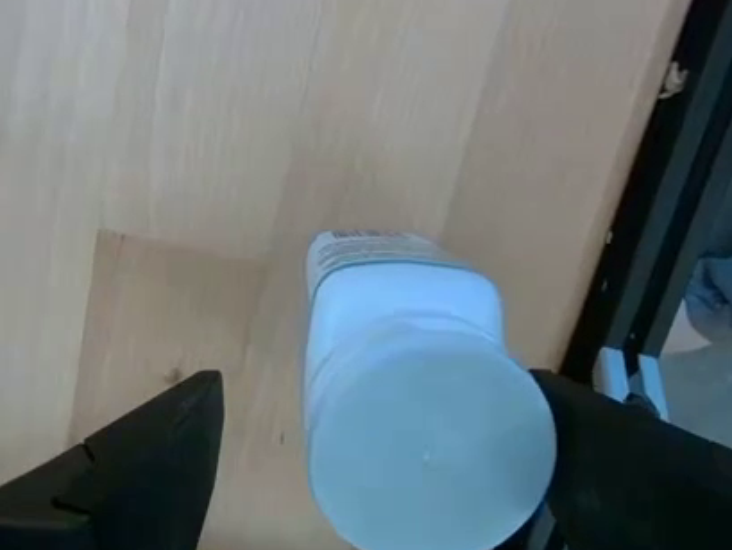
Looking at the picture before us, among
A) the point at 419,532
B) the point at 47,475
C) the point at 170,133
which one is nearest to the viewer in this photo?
the point at 47,475

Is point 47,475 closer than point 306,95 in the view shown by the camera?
Yes

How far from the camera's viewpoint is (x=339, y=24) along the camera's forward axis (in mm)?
152

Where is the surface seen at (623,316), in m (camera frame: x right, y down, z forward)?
(0.078, 0.013, 0.184)

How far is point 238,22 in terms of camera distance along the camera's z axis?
14.8 centimetres

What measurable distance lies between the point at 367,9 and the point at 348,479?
120mm

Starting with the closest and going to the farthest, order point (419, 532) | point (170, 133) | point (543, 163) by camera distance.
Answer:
point (419, 532), point (170, 133), point (543, 163)

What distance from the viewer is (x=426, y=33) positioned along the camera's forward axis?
157mm

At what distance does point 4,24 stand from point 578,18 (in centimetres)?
14.9

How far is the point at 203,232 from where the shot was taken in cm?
15.8

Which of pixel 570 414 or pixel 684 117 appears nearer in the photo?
pixel 570 414

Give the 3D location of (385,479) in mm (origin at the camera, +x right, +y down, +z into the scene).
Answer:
(3, 30, 85)

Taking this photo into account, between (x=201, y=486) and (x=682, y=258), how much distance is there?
0.159 metres

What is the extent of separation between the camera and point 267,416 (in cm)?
17.5

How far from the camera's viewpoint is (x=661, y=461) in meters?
0.073

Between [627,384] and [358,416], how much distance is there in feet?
0.421

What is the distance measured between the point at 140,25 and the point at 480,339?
118mm

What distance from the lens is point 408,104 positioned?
161 mm

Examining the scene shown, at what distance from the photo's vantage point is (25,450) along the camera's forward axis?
0.164 metres

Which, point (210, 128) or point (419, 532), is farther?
point (210, 128)

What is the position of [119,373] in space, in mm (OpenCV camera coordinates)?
(-73, 29, 163)

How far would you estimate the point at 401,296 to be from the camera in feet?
0.331
